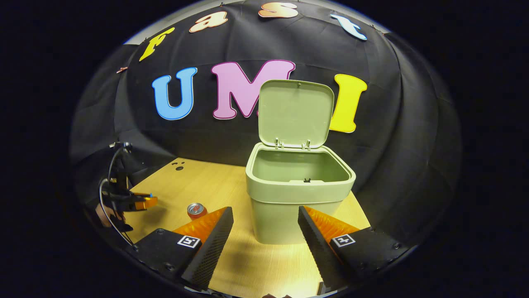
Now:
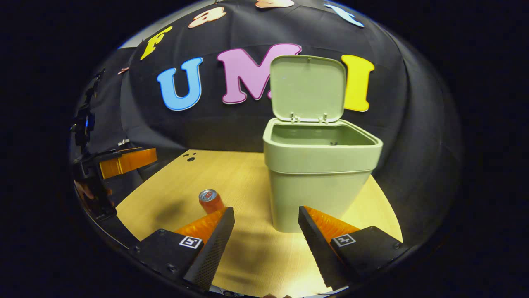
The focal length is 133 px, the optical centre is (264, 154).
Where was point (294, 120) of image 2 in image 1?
[279, 146]
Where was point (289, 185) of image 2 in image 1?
[268, 211]
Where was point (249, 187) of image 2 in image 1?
[233, 201]
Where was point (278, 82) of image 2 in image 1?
[265, 108]
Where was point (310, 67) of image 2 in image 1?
[299, 93]
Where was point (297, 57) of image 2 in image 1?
[288, 81]
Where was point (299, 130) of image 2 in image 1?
[282, 154]
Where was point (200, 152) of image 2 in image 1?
[188, 162]
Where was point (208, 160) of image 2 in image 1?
[196, 171]
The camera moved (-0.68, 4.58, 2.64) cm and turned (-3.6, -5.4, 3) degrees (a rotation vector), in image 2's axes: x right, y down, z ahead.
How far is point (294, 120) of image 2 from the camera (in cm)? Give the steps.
In image 1: (279, 146)
Lens distortion: too large to triangulate
Estimated depth: about 32.3 cm
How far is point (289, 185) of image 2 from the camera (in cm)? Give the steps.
In image 1: (268, 211)
Lens distortion: too large to triangulate
Estimated depth: about 20.0 cm
